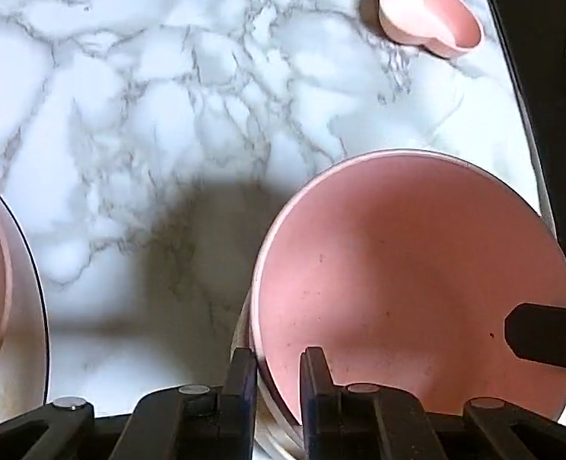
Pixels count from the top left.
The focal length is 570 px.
Between pixel (x=319, y=284) and pixel (x=264, y=100), the one that lies farther from the camera is pixel (x=264, y=100).
Between pixel (x=59, y=43) and pixel (x=543, y=264), the distance is 281 mm.
The distance from the camera to pixel (x=59, y=43) is 305 mm.
In the depth comparison of pixel (x=271, y=129) and pixel (x=70, y=186), the closer one is pixel (x=70, y=186).
The distance from the camera to pixel (x=394, y=417) is 92 mm.
The distance between the lens and pixel (x=543, y=264) is 180 mm.
distance from pixel (x=271, y=129) to pixel (x=264, y=100) is roughly 19 mm
A straight line from pixel (x=70, y=186) to pixel (x=394, y=417) would be 227 mm long.
